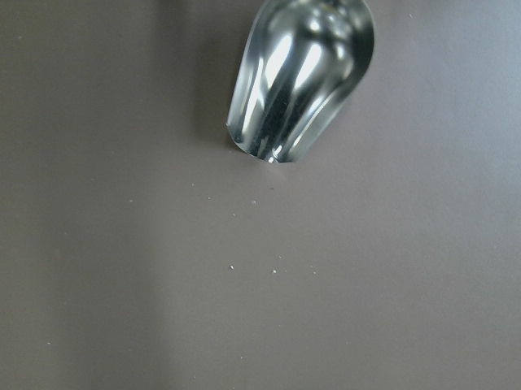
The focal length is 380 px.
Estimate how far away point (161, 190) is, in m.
0.327
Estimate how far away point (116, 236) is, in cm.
32.6
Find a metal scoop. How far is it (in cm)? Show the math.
Position in the image: (308, 52)
Endpoints: (242, 60), (350, 91)
Apparent span = √((350 − 242)² + (91 − 60)²) = 112 px
Real span ≈ 9.2 cm
Distance from the camera = focal length × real span ÷ apparent span = 380 × 9.2 ÷ 112 = 31.2 cm
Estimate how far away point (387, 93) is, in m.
0.342
